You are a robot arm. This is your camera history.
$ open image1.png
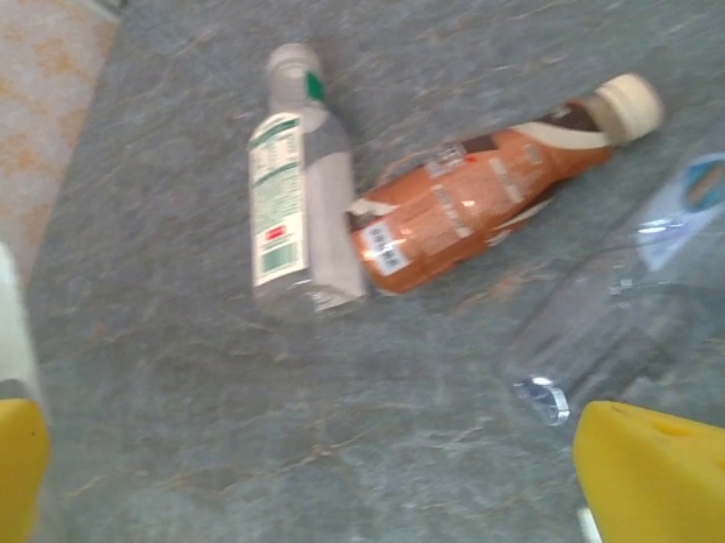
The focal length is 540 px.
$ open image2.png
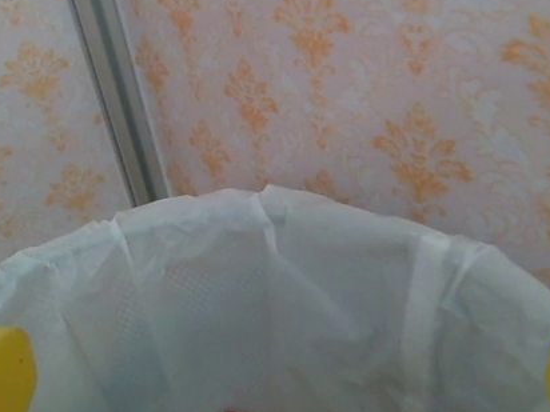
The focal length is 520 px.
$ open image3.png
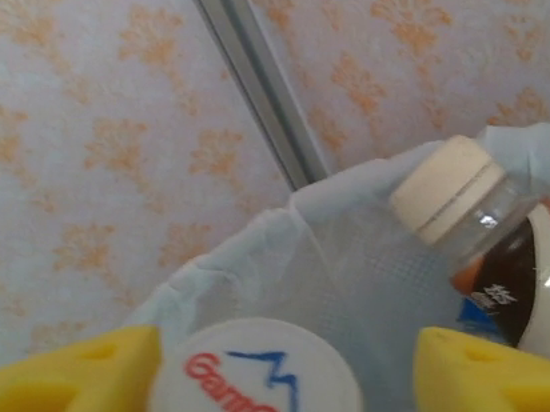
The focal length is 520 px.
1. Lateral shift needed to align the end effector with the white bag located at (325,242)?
right: 1.2 cm
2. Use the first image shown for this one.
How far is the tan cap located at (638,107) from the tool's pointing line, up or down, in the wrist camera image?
up: 1.2 cm
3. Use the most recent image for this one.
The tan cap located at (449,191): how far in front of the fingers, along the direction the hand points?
7.5 cm
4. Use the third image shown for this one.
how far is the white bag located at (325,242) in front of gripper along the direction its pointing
8.1 cm
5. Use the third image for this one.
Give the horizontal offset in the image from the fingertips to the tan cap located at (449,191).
right: 5.0 cm
